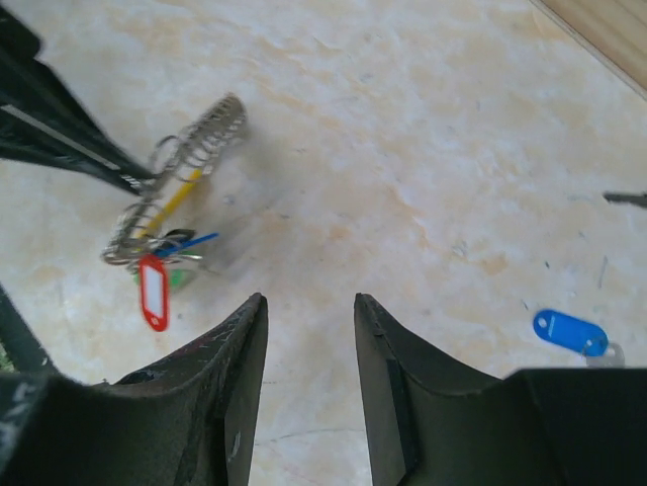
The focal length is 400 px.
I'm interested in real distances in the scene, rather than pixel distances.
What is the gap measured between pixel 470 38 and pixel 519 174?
122 millimetres

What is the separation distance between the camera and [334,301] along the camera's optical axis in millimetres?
276

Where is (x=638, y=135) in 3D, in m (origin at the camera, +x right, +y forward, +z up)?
(0.242, 0.301, 0.085)

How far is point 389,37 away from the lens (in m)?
0.324

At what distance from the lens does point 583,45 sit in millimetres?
317

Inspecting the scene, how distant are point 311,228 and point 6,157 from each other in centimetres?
17.7

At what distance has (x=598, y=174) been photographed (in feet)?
0.965

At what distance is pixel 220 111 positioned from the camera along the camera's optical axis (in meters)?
0.216

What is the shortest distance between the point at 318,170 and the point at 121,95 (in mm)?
172

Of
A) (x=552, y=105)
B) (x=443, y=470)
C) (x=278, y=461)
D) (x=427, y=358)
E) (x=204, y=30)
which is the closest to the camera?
(x=443, y=470)

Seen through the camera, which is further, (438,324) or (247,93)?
(247,93)

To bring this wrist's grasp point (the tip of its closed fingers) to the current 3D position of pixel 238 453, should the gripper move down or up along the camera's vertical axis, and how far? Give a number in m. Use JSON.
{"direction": "down", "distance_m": 0.027}

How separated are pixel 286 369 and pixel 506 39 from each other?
312 mm

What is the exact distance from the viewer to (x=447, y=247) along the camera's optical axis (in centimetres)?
28.3

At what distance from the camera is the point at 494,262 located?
28.0 cm

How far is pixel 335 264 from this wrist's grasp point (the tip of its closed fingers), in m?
0.133

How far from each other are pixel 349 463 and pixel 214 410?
216 mm

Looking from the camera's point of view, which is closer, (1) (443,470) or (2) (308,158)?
(1) (443,470)

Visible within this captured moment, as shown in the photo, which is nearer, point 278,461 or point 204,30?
point 278,461

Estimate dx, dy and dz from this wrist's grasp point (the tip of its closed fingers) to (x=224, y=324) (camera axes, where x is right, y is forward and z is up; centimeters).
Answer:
(-2.3, -4.1, -0.1)

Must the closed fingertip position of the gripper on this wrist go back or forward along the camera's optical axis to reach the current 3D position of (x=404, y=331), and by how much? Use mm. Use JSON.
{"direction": "back", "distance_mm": 45}

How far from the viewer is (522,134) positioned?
302mm

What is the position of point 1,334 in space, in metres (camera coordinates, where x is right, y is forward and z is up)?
(-0.238, 0.289, -0.065)

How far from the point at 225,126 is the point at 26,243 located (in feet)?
0.628

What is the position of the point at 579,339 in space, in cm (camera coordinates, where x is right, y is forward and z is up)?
(17.1, 26.1, -6.2)

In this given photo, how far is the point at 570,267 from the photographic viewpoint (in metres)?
0.279

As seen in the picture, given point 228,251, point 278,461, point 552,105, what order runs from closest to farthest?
point 278,461 → point 228,251 → point 552,105
